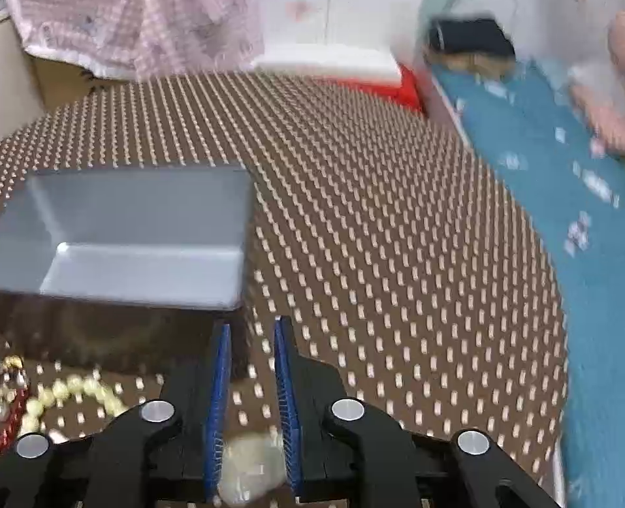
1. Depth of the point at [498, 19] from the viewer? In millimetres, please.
1384 millimetres
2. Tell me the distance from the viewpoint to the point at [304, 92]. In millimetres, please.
435 millimetres
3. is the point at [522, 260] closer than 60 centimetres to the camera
Yep
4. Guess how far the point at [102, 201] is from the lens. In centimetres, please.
22.4 centimetres
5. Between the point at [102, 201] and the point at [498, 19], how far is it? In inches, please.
70.0 inches
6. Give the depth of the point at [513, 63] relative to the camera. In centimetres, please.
128.5 centimetres
